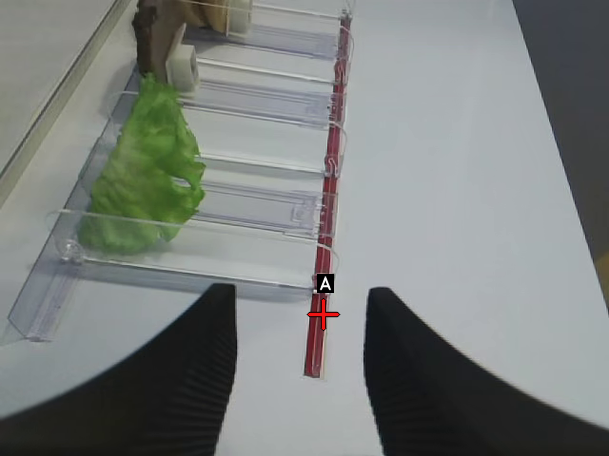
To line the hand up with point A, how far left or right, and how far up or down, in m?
Right by 0.012 metres, down by 0.106 metres
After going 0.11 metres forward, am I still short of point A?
Yes
